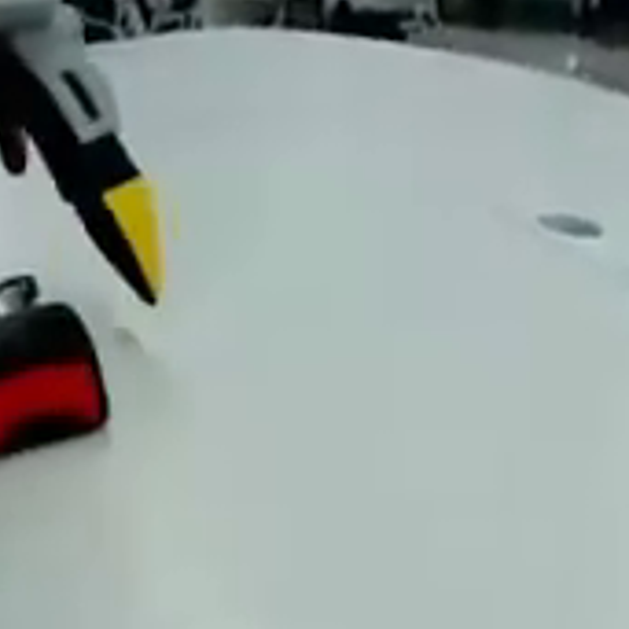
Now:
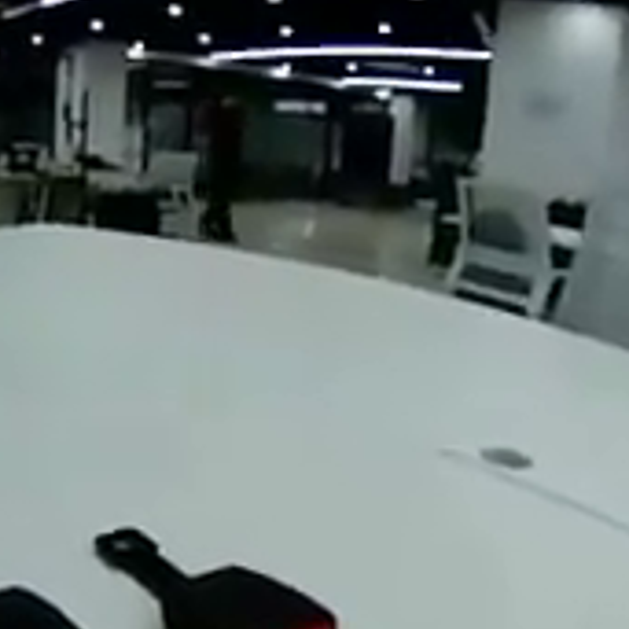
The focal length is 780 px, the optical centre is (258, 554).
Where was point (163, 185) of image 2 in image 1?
[405, 6]
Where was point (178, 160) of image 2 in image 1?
out of view
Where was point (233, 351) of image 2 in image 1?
[322, 122]
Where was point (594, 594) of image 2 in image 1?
[588, 383]
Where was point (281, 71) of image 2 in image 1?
out of view
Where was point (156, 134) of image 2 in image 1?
out of view
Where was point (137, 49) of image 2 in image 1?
out of view
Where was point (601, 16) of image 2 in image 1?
out of view
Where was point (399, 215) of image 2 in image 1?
out of view
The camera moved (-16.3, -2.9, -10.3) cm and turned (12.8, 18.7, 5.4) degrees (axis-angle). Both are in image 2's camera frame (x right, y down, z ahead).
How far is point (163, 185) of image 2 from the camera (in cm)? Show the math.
In image 1: (405, 6)
Lens distortion: too large to triangulate
Depth by eye: about 545.9 cm
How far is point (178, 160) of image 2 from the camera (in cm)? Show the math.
In image 1: out of view, so can't triangulate
Depth by eye: about 577.6 cm
